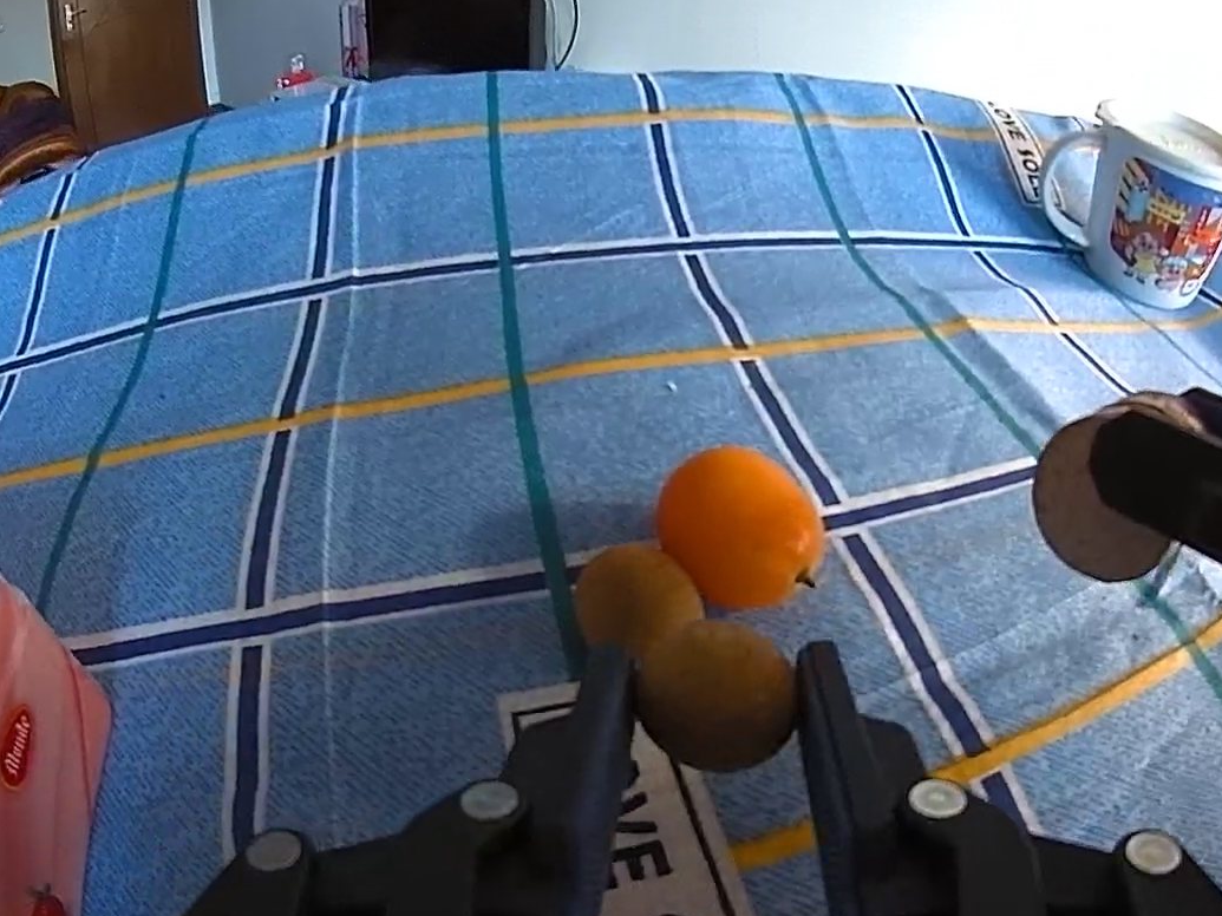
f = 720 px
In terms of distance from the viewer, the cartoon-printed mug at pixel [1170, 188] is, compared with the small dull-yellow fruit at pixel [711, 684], farther.
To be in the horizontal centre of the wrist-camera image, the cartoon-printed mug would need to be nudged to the left.
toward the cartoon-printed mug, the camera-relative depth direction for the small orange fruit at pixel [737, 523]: farther
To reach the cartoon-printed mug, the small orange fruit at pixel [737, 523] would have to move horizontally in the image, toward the right.
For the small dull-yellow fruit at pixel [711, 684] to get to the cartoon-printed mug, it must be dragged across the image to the right.
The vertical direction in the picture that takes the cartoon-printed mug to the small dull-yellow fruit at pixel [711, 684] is down.
